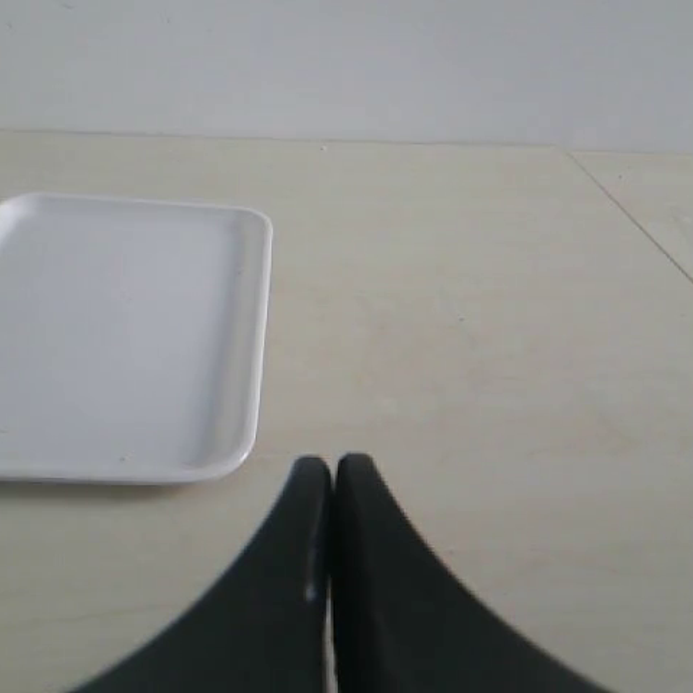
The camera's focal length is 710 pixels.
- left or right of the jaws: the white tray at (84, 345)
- Left.
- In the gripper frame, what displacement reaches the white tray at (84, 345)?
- 5.6 in left / 3.4 in down / 10.9 in forward.
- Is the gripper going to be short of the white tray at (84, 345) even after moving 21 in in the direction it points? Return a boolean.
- False
